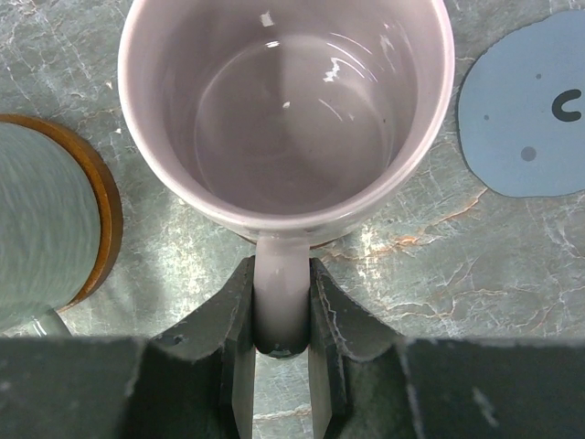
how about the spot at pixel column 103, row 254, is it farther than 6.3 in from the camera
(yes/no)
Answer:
Yes.
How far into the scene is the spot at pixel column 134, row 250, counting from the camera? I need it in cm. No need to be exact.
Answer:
21 cm or so.
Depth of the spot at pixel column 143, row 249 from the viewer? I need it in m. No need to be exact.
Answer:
Roughly 0.21 m.
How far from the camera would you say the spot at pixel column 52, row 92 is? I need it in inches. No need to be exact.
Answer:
The camera is 8 in from the spot at pixel column 52, row 92.
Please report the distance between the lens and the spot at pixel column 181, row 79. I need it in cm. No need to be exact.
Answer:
Depth: 13 cm.
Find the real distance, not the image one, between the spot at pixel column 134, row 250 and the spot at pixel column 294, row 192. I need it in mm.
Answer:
About 109 mm apart.
